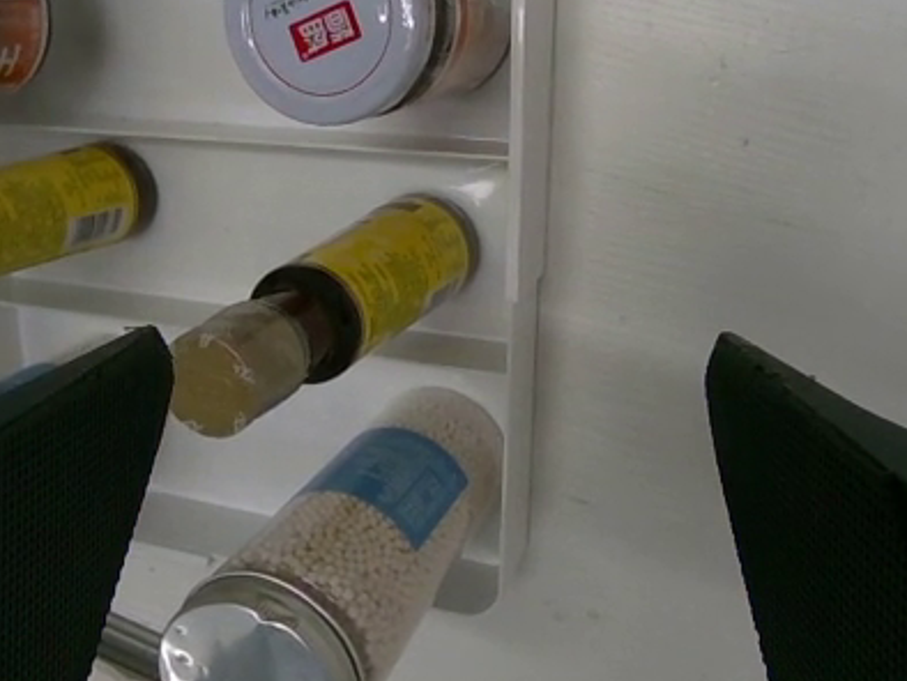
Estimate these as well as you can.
Should you shift left or right to be lined up with the amber bottle at pixel (x=325, y=316)?
[1] right
[2] left
2
How close are the fingertips to the jar at pixel (x=341, y=5), distance-wise?
[1] 3.3 centimeters
[2] 1.7 centimeters
[3] 13.2 centimeters
[4] 6.6 centimeters
3
What about the silver-capped bottle at pixel (x=325, y=592), within 7.6 centimeters of the jaw tips?
[1] Yes
[2] No
2
how far ahead of the gripper tips is the amber bottle at pixel (x=325, y=316) along its axis
[1] 9.8 centimeters
[2] 6.5 centimeters
[3] 14.8 centimeters
2
